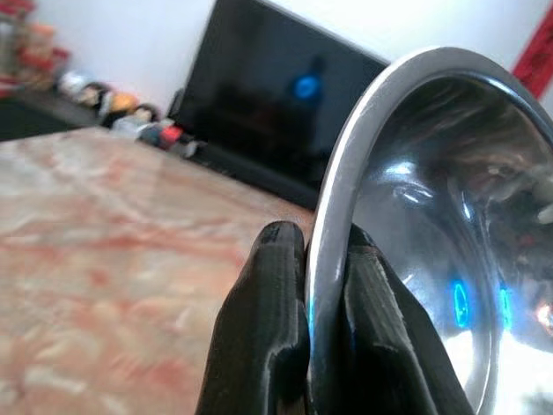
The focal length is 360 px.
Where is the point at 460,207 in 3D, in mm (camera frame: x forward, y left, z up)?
(158, -82, 0)

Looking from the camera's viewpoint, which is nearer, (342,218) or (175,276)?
(342,218)

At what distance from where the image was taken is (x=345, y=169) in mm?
77

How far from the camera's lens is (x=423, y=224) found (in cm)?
15.0

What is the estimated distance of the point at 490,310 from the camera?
0.532 ft

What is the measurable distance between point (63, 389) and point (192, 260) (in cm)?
22.1

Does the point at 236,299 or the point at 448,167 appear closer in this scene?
the point at 236,299

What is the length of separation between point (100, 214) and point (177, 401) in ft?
0.934

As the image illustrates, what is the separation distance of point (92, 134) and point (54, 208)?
42.0 cm

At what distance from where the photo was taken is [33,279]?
0.309m

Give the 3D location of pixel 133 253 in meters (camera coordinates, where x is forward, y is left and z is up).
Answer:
(0.408, 0.161, -0.052)

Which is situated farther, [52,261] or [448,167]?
[52,261]

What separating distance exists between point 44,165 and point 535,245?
592mm

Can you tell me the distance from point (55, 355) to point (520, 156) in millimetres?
303

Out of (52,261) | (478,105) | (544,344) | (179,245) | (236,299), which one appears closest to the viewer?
(236,299)

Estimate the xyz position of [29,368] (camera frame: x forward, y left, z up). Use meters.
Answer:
(0.238, 0.163, -0.106)

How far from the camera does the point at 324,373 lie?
6.4cm

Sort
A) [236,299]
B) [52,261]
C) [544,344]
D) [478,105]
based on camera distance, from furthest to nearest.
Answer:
[52,261] > [544,344] > [478,105] > [236,299]

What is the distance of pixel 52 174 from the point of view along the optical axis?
511 mm

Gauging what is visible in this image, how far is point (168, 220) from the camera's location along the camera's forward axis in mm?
523

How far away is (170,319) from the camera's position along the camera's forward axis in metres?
0.332

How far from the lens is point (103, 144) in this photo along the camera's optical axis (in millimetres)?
748

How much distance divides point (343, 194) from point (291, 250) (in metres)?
0.016
